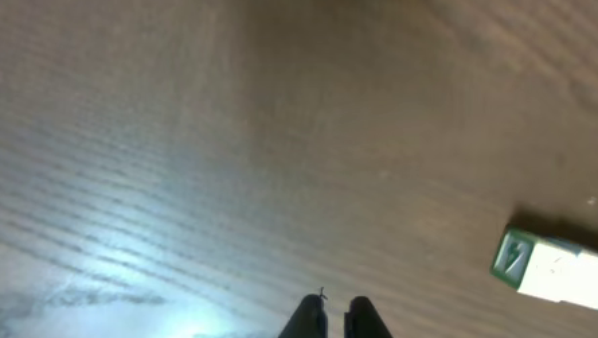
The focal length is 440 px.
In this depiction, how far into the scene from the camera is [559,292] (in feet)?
0.771

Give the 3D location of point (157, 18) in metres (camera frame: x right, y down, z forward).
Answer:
(-0.066, -0.071, 0.212)

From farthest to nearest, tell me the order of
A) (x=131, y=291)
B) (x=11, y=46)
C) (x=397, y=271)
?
(x=397, y=271), (x=131, y=291), (x=11, y=46)

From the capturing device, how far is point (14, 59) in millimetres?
205

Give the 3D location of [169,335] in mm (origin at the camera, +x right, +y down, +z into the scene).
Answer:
(-66, 86, 232)

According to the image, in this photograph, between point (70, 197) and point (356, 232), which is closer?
point (70, 197)

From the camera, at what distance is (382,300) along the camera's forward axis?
24.9 cm

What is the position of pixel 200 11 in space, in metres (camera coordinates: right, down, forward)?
(-0.047, -0.076, 0.214)

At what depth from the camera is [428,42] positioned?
0.768 feet

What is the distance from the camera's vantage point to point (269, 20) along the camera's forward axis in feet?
0.720

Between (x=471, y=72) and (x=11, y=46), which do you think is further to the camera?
(x=471, y=72)

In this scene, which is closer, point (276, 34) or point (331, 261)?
point (276, 34)

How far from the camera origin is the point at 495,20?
9.40 inches

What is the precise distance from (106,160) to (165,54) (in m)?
0.058

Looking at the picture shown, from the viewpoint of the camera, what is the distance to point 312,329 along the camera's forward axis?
7.6 cm

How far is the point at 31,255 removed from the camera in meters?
0.216

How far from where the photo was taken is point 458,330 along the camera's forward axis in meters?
0.261

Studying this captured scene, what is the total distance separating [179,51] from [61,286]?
127 mm

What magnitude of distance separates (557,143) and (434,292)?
0.119m

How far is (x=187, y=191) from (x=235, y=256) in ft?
0.138

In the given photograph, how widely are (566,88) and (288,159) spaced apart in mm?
175

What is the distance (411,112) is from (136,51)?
14.3 cm

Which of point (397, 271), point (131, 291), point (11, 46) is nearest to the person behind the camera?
point (11, 46)
